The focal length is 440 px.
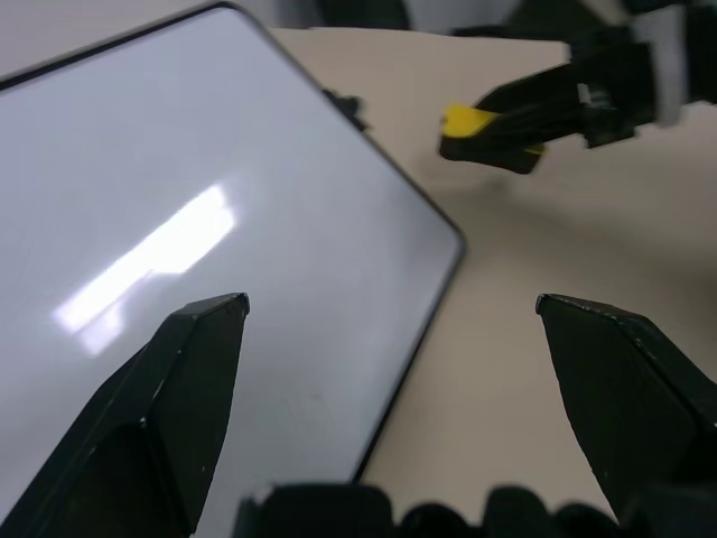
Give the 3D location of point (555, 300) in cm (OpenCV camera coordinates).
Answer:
(4.4, 0.7, 9.8)

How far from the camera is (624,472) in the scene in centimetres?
7.2

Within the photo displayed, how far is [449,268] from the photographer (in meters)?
0.260

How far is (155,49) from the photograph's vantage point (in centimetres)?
20.6

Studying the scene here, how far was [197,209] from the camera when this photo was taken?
18.5 cm

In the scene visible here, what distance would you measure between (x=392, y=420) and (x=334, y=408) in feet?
0.101

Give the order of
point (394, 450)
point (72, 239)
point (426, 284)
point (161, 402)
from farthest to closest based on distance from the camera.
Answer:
point (426, 284) > point (394, 450) > point (72, 239) > point (161, 402)

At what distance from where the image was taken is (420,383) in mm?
213

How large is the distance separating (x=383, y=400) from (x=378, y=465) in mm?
27

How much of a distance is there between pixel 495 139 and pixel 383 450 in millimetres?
187

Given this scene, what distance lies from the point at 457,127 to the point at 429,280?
0.101 metres

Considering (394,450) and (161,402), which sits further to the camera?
(394,450)

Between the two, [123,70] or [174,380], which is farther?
[123,70]

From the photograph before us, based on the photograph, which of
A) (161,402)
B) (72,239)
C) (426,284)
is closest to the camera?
(161,402)

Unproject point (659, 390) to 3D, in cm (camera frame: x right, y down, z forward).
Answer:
(4.4, 1.8, 6.5)

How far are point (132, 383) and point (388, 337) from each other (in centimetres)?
15.9

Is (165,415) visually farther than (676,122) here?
No

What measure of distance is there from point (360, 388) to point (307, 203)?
3.63 inches

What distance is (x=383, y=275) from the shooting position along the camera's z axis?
0.752ft

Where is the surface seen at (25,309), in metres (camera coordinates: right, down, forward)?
(-0.105, 0.012, 0.139)

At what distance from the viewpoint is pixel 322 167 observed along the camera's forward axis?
0.235 meters

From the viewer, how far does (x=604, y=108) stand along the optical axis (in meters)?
0.228

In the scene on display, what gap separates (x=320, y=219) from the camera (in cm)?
22.1
